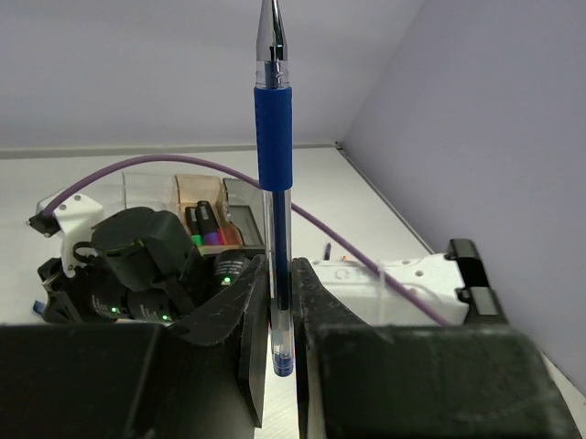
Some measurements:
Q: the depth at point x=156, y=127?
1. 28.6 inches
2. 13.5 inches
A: 1
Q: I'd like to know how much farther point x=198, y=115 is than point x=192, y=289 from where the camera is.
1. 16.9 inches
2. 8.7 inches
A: 1
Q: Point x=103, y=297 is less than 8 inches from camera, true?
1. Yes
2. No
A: 2
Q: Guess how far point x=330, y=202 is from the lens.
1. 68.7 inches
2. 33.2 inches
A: 2
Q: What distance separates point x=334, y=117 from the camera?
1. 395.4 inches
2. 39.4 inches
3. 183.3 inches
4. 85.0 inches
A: 2
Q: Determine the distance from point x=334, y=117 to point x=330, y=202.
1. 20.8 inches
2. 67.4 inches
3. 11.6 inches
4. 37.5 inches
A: 3
